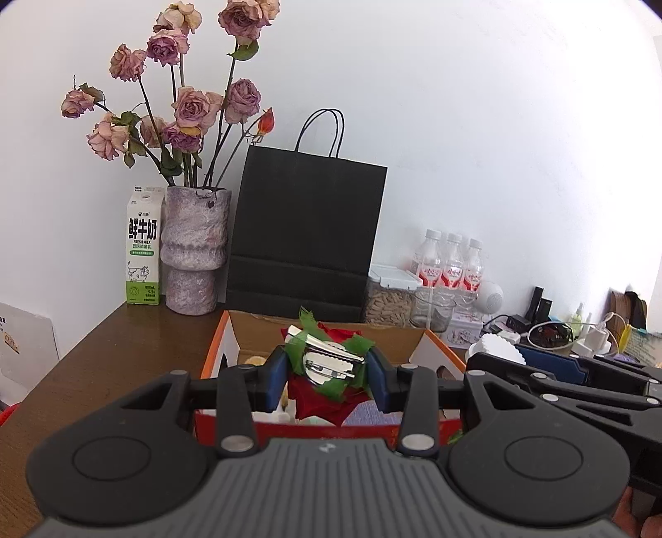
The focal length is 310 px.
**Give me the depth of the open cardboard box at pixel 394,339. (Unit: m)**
Somewhere near 0.498 m.

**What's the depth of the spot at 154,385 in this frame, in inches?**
It's about 3.2 in away.

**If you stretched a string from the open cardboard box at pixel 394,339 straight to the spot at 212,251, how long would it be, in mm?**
My estimate is 355 mm.

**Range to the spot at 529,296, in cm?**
Depth: 77.7 cm.

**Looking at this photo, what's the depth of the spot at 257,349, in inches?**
That's 18.2 in.

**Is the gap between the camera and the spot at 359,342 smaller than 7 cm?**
no

